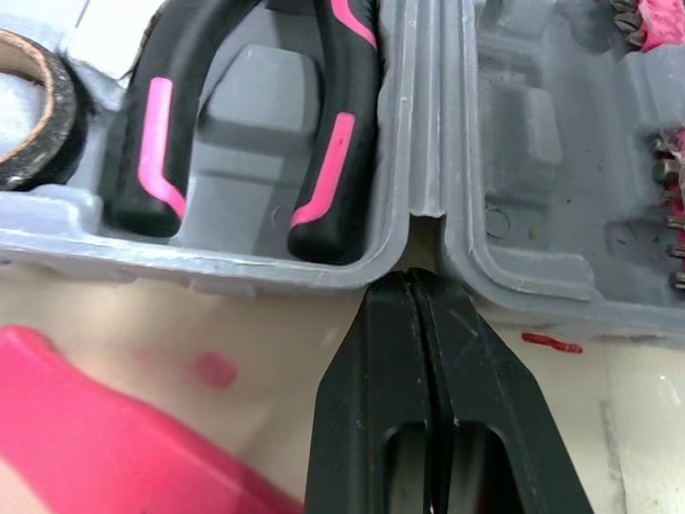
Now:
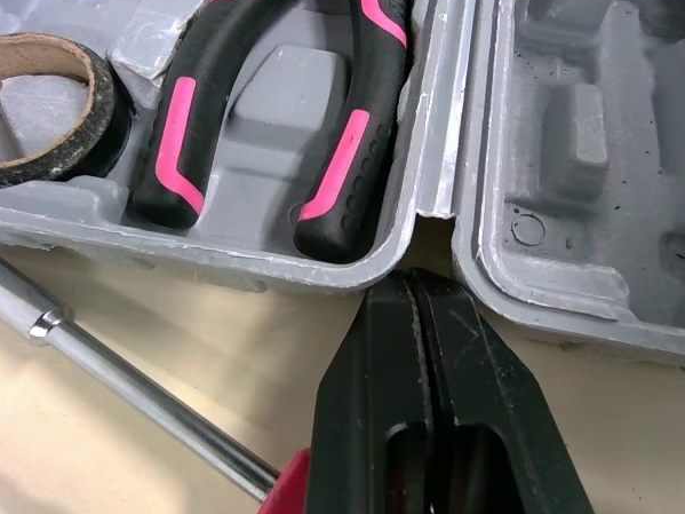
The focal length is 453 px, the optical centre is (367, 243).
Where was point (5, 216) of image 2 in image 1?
out of view
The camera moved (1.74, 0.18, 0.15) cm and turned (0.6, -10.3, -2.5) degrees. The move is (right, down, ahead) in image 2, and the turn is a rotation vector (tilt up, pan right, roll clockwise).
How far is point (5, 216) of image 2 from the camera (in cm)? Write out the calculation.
Same point in image 1: out of view, so can't triangulate
Depth by eye ≈ 8.1 cm
